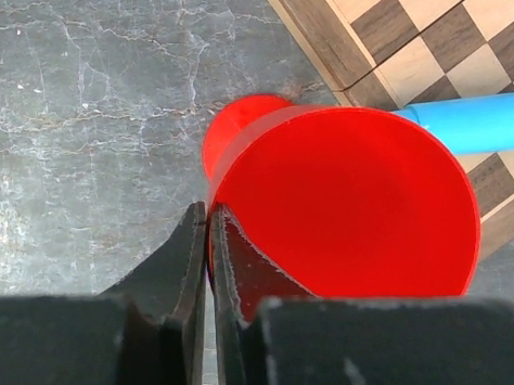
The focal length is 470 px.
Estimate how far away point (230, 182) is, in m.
0.150
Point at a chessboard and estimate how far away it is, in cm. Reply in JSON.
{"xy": [431, 14], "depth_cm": 27.1}
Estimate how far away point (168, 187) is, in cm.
30.4
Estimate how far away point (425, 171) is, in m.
0.146
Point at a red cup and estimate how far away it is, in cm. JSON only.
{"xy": [342, 185], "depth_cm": 15.4}
